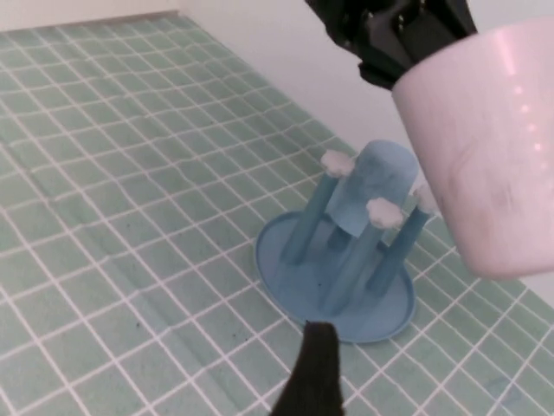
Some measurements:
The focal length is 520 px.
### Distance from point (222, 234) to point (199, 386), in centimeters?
Estimated: 19.0 centimeters.

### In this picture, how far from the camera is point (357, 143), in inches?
Approximately 31.9 inches.

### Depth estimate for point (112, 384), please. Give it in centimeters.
That's 43.5 centimeters.

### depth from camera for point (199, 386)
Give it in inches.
17.9 inches.

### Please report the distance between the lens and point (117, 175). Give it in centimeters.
It's 61.9 centimeters away.

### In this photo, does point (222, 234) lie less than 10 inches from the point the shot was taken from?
nope

